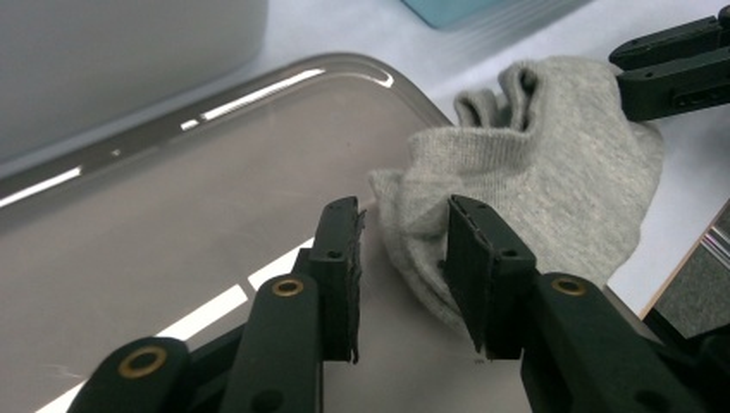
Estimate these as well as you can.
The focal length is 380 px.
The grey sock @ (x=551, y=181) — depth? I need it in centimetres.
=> The camera sees the grey sock @ (x=551, y=181) at a depth of 12.3 centimetres.
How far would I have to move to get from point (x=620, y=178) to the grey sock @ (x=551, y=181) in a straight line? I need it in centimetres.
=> In the real scene, point (x=620, y=178) and the grey sock @ (x=551, y=181) are separated by 3.8 centimetres, point to point.
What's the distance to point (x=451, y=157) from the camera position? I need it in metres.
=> The camera sees point (x=451, y=157) at a depth of 0.108 metres.
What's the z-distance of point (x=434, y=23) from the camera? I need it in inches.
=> The distance between the lens and point (x=434, y=23) is 7.4 inches.
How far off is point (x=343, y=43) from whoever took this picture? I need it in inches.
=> The z-distance from the camera to point (x=343, y=43) is 6.9 inches.
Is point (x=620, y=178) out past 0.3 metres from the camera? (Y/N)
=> N
